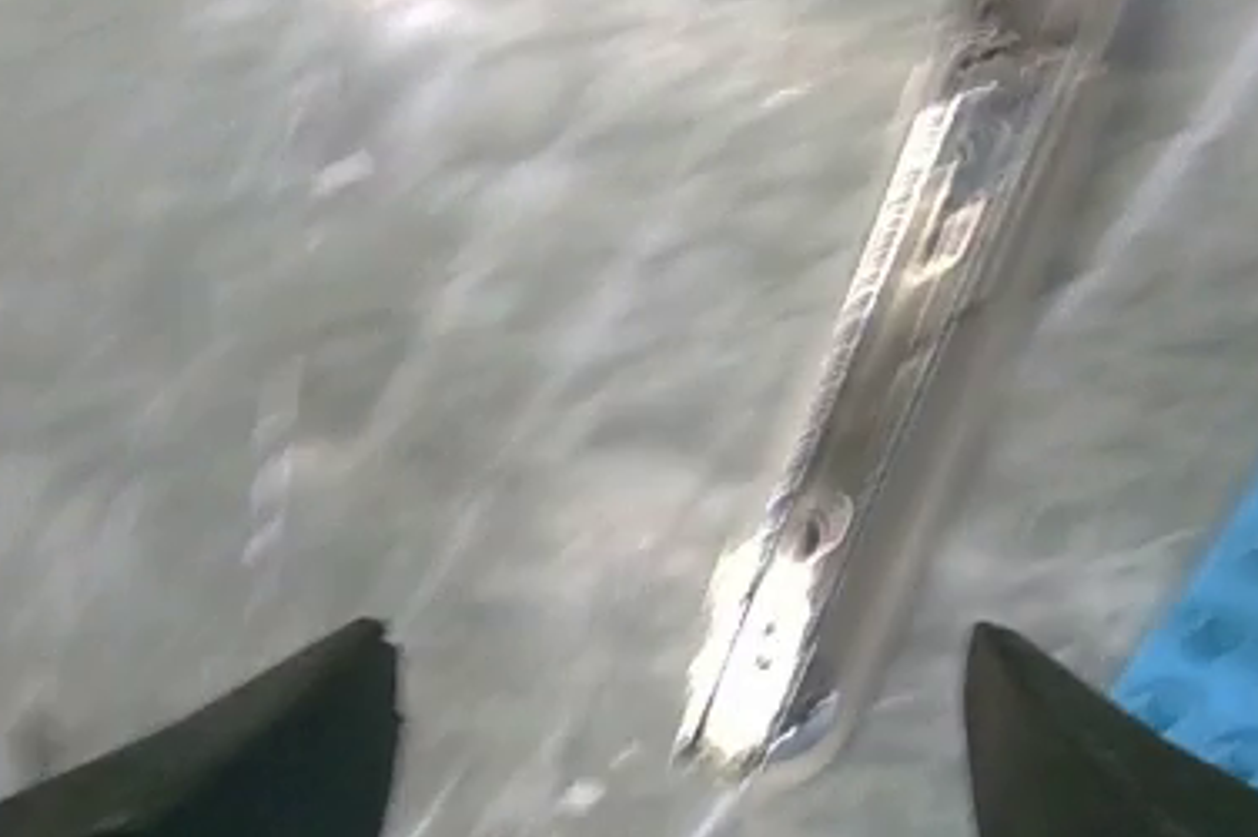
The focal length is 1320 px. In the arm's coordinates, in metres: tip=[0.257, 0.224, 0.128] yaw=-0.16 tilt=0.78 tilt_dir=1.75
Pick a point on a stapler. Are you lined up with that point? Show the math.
Stapler: at (931, 252)
Going straight down, the gripper lands at: (858, 523)
Gap right in the image ~ 0.013 m
Gap up in the image ~ 0.047 m
Image right, in the arm's axes = (cos(yaw), sin(yaw)) = (cos(-0.16), sin(-0.16)) = (0.987, -0.159)
Image up, in the arm's axes = (-sin(yaw), cos(yaw)) = (0.159, 0.987)
Move = gap right * image right + gap up * image up = 0.013 * (0.987, -0.159) + 0.047 * (0.159, 0.987) = (0.020, 0.044) m
Target = tip + move = (0.257, 0.224) + (0.020, 0.044) = (0.277, 0.268) m
Length of the move = sqrt(0.020**2 + 0.044**2) = 0.048 m
Lined up (within 0.02 m)? 0.048 >= 0.02, so no
